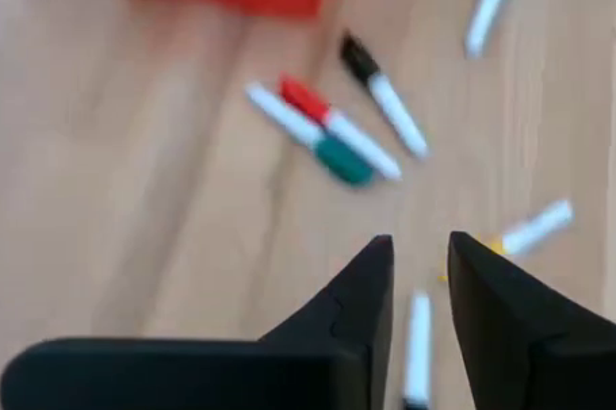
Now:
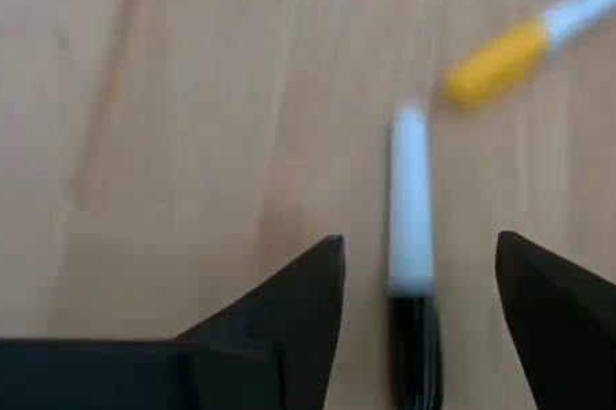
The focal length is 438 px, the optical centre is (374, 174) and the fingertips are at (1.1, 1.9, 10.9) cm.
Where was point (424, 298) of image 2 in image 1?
[423, 409]
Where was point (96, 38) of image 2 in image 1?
[256, 247]
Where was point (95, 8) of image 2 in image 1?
[255, 229]
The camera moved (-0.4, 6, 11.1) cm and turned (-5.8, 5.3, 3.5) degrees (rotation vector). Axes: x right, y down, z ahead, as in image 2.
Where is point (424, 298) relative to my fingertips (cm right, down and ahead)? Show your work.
In image 1: (423, 409)
Lens distortion: too large to triangulate
Depth by eye: about 12.1 cm
Right of the camera = (x - centre x) * depth / focal length = (424 - 374) * 12.1 / 438 = 1.4 cm
Down from the camera = (y - centre y) * depth / focal length = (298 - 174) * 12.1 / 438 = 3.4 cm
From the fingertips = (right, down, depth) - fingertips = (1.4, 3.4, 12.1) - (1.1, 1.9, 10.9) = (0.3, 1.5, 1.2) cm
Between the fingers? no
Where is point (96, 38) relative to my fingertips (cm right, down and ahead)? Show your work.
In image 1: (256, 247)
Lens distortion: small
Without the rotation = (256, 247) rotated by (5.8, -5.3, -3.5) degrees = (217, 212)
Parallax in y = 212 - 38 = 174 px
Pixels from centre = 212 - 174 = 38 px
Depth = (focal length * move down - pixels from centre * move ahead) / parallax = (438 * 6 - 38 * 11.1) / 174 = (2628 - 421.8) / 174 = 2206.2 / 174 = 12.7 cm
Right of the camera: about -8.2 cm
Down from the camera: about -4.0 cm
From the fingertips = (right, down, depth) - fingertips = (-8.2, -4.0, 12.7) - (1.1, 1.9, 10.9) = (-9.3, -5.9, 1.8) cm
Between the fingers? no
